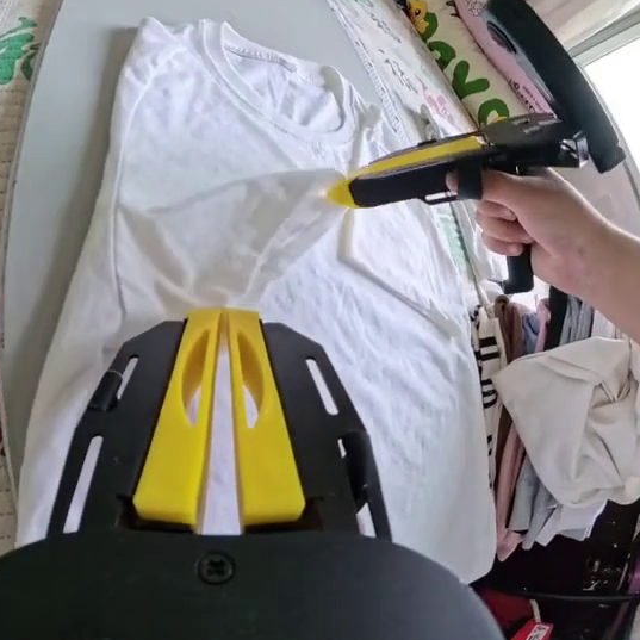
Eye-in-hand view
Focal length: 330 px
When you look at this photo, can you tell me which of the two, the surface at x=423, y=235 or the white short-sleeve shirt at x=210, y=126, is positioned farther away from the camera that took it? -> The surface at x=423, y=235.
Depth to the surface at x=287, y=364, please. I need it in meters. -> 0.098 m.
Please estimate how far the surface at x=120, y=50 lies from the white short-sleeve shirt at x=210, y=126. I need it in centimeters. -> 10.3 cm.
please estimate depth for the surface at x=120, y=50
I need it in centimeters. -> 17.5 cm.
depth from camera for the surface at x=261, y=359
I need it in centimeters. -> 9.8 cm.
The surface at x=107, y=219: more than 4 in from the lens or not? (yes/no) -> Yes.
